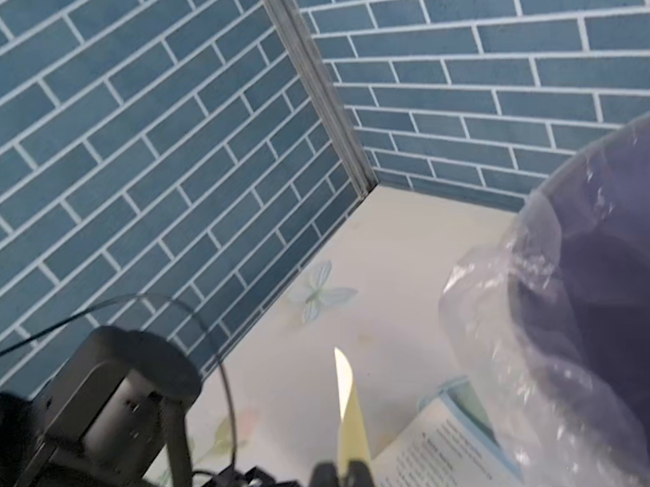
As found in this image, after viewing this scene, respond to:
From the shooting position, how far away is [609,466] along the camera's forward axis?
209 millimetres

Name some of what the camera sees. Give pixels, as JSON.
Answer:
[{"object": "note", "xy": [348, 418]}]

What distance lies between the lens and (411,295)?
707 millimetres

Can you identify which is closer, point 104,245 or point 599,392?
point 599,392

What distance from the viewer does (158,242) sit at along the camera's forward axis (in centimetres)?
76.1

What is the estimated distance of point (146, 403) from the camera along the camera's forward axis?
29.1cm

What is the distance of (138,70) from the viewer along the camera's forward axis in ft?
2.241

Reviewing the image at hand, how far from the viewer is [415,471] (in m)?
0.541

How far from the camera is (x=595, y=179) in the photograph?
1.066 feet

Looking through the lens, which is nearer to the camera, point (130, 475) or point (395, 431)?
point (130, 475)

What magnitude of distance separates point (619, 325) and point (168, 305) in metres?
0.598

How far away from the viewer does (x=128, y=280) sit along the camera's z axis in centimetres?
74.8

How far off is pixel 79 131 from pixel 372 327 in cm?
43.3

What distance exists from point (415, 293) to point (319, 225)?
0.279 m

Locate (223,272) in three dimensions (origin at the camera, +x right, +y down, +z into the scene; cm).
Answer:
(-15.6, 3.8, 84.1)

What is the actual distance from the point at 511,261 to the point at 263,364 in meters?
0.509

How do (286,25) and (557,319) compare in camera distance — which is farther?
(286,25)

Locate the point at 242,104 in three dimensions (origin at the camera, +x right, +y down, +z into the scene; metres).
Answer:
(-0.123, -0.197, 0.791)
